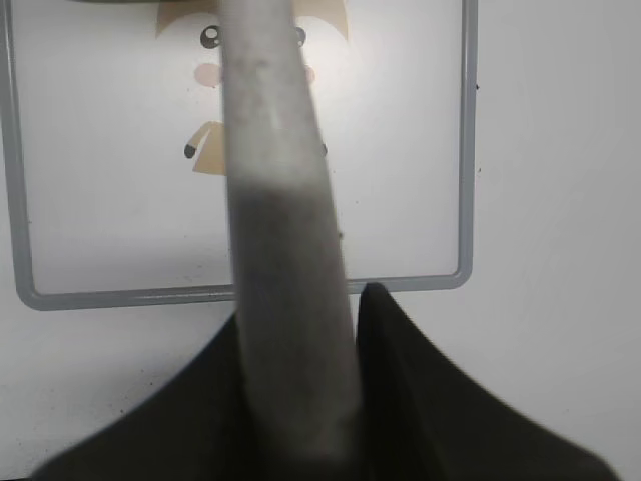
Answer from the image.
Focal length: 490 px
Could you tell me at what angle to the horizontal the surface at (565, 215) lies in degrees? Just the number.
0
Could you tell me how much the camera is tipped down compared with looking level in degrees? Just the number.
78
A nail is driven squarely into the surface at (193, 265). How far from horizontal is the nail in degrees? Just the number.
89
